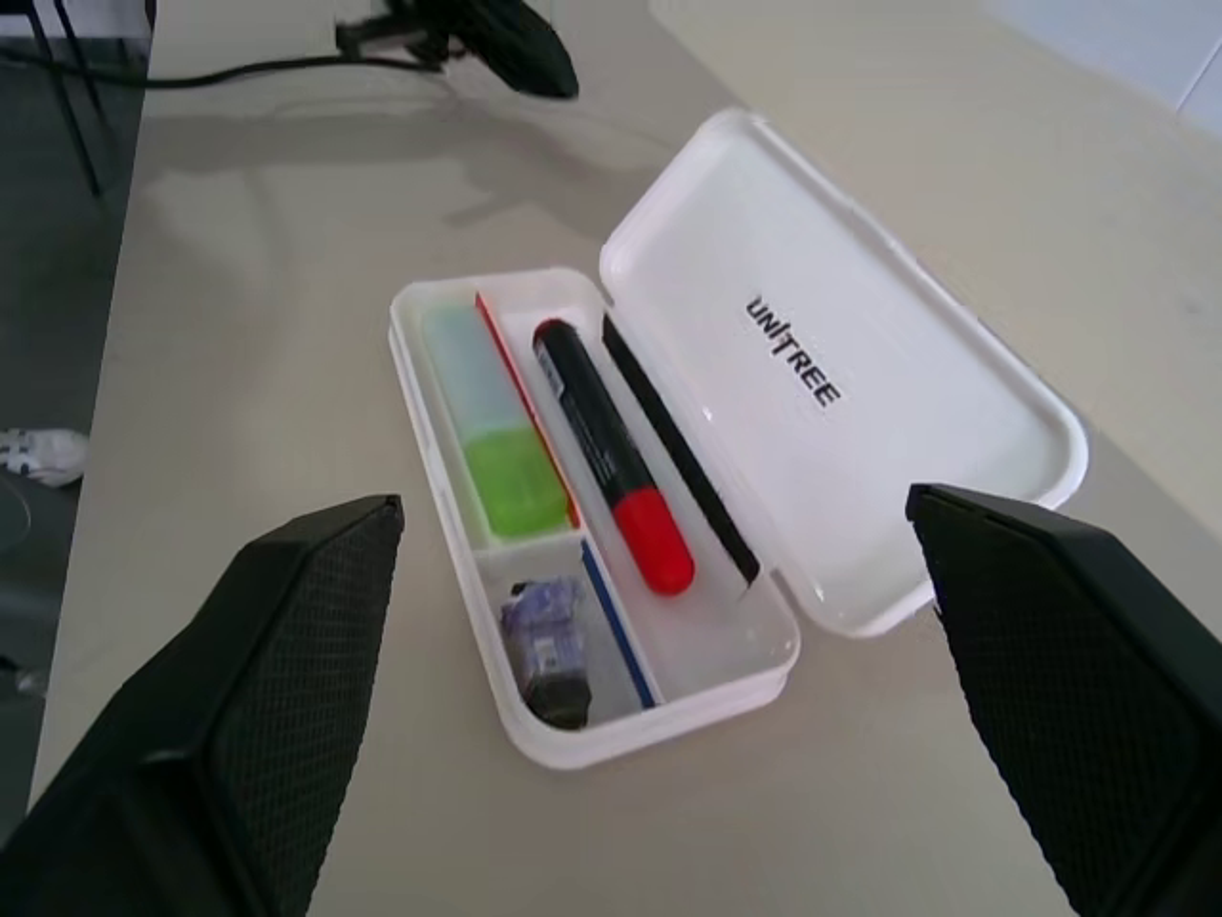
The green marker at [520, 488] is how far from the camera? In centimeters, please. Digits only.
24.9

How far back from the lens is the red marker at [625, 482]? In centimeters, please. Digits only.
25.5

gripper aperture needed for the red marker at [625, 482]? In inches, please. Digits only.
0.7

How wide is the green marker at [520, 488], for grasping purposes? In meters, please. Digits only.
0.027

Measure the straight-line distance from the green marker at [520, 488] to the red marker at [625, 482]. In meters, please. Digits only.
0.035

